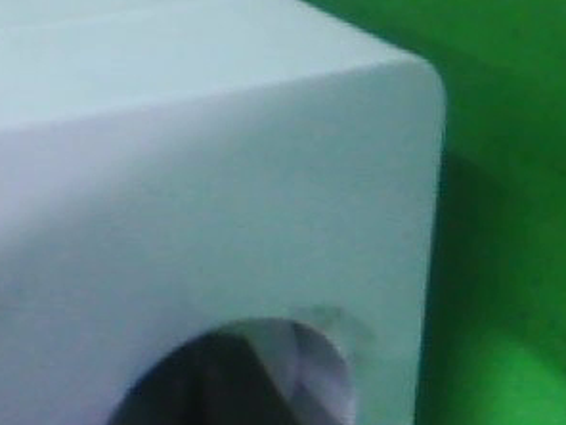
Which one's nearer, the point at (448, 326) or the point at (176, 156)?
point at (176, 156)
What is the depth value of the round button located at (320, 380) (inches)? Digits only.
4.9
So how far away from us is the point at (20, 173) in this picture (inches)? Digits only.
3.5
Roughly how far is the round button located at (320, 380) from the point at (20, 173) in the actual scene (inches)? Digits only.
2.1
